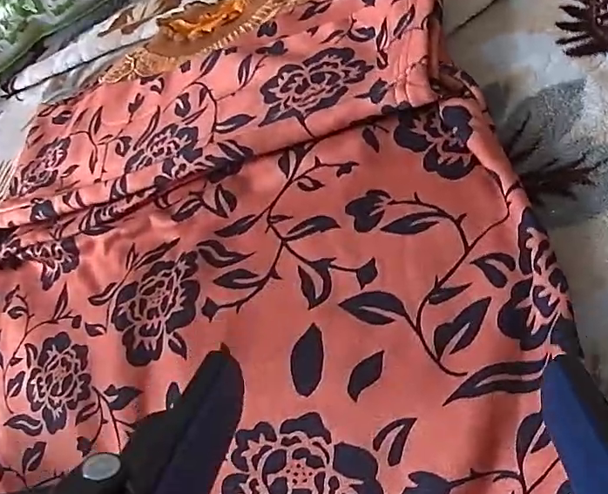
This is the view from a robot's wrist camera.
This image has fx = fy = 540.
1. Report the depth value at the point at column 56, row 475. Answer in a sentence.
From where the picture was taken, the point at column 56, row 475 is about 30.5 centimeters away.
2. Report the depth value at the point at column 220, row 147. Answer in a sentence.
From where the picture was taken, the point at column 220, row 147 is about 33.5 centimeters away.
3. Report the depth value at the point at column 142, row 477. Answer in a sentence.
From where the picture was taken, the point at column 142, row 477 is about 7.7 centimeters away.
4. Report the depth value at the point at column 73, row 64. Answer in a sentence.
From where the picture was taken, the point at column 73, row 64 is about 62.8 centimeters away.
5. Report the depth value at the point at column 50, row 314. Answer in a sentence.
From where the picture was taken, the point at column 50, row 314 is about 37.3 centimeters away.
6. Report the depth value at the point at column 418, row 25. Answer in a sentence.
From where the picture was taken, the point at column 418, row 25 is about 30.0 centimeters away.
